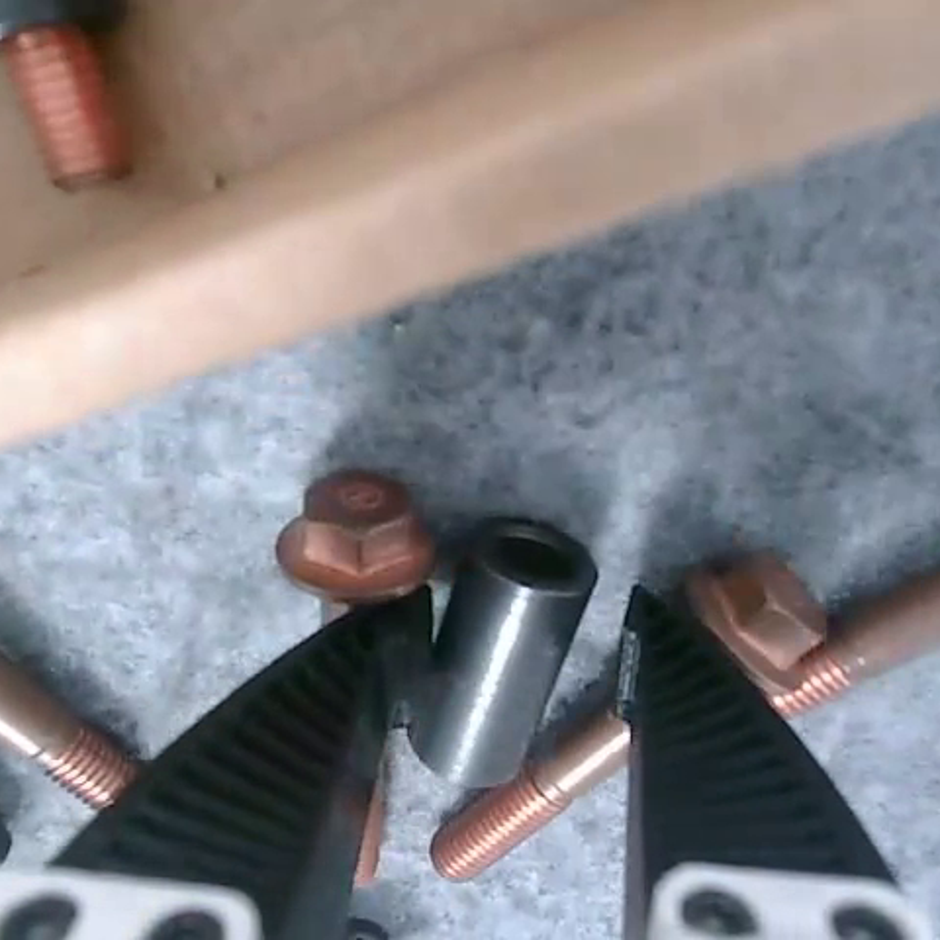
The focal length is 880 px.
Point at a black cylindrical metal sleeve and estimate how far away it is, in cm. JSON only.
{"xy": [523, 588], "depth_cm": 10.9}
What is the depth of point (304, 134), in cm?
10.1
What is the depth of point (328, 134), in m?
0.101
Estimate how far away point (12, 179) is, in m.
0.104
